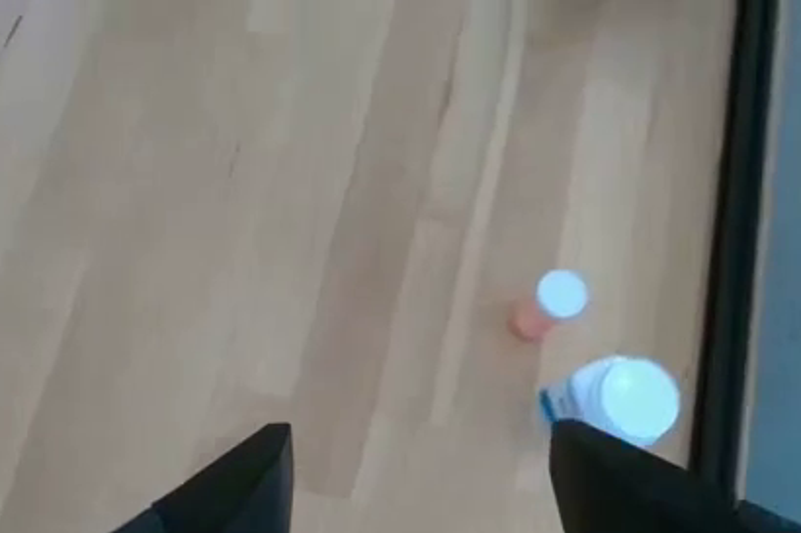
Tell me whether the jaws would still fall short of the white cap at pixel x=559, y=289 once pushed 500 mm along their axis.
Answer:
No.
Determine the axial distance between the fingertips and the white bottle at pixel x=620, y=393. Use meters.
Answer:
0.182 m.
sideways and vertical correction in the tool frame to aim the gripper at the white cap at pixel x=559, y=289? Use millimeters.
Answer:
Right: 88 mm; down: 33 mm.
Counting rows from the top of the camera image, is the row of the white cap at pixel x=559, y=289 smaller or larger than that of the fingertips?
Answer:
Smaller.
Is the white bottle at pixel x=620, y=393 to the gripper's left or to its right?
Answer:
Right.
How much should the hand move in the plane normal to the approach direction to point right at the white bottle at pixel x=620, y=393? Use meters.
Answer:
Right: 0.107 m; down: 0.071 m.
